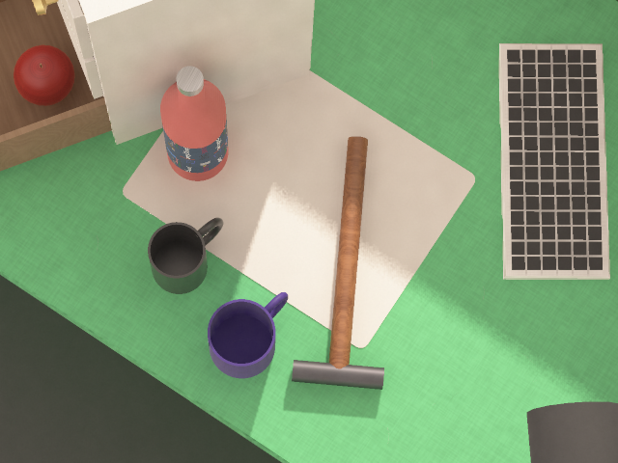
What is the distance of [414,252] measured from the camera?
8.893 feet

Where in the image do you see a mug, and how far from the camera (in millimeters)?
(243, 336), 2679 millimeters

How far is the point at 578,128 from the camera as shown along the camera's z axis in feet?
8.973

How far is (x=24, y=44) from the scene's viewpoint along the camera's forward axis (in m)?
2.750

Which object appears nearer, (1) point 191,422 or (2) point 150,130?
(2) point 150,130

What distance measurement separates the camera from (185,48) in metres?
2.483

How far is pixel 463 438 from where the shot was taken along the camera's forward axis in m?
2.659

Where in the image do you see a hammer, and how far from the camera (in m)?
[345, 287], 2.672 m

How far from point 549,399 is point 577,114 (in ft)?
1.178

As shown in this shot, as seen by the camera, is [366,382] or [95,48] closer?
[95,48]

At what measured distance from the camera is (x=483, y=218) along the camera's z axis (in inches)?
107.22

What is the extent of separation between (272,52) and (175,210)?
0.244 m

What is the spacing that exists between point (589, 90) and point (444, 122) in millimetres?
185

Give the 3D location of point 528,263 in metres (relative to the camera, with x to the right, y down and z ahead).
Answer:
(0.269, 0.040, 2.694)

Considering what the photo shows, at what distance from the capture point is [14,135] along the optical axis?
260.8cm

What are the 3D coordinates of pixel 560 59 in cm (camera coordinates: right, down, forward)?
(31.5, -21.6, 275.6)

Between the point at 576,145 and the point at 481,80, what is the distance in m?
0.146

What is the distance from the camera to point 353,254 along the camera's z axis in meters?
2.684

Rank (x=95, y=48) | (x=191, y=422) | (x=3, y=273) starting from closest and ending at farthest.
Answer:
(x=95, y=48) → (x=3, y=273) → (x=191, y=422)
